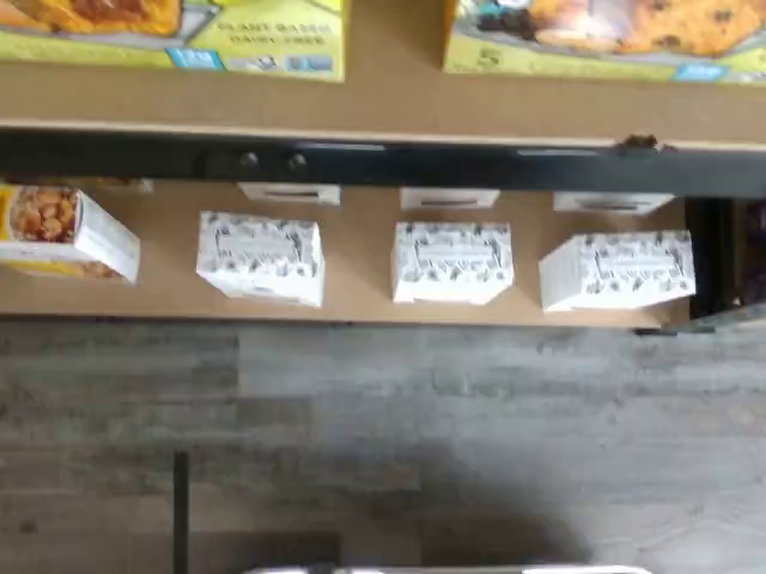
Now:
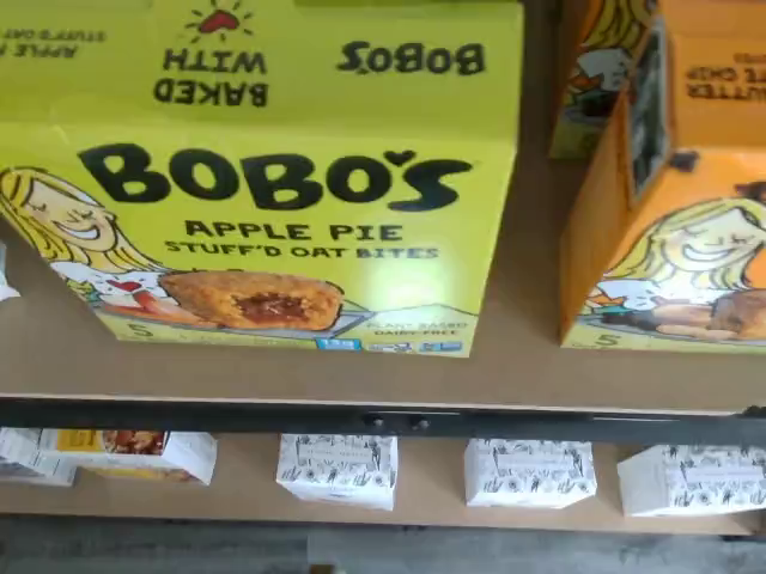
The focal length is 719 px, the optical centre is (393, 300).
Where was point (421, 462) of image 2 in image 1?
[349, 261]
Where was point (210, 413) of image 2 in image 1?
[66, 144]
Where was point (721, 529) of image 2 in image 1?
[633, 322]
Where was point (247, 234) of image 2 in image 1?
out of view
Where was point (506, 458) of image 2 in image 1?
[428, 249]
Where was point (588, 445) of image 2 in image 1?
[506, 234]
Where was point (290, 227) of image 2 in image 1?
out of view
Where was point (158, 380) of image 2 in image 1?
out of view
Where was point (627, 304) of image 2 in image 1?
[502, 1]
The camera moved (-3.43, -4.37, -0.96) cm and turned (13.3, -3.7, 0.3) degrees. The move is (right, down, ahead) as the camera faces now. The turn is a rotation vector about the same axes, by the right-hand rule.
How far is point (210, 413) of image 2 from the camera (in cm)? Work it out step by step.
Match in image 1: (66, 144)
Lens distortion: small
With the camera's turn undone = (66, 144) rotated by (-13.3, 3.7, -0.3) degrees = (127, 317)
Shift in y = 317 - 413 = -96 px
Pixels from centre = 317 - 300 = 17 px
Depth = (focal length * move down - pixels from centre * move ahead) / shift = (719 * (-4.37) - 17 * (-0.96)) / (-96) = (-3142.03 - (-16.32)) / (-96) = -3125.71 / (-96) = 32.6 cm
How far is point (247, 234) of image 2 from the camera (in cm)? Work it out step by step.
Match in image 1: out of view, so can't triangulate
Estimated depth ≈ 22.3 cm
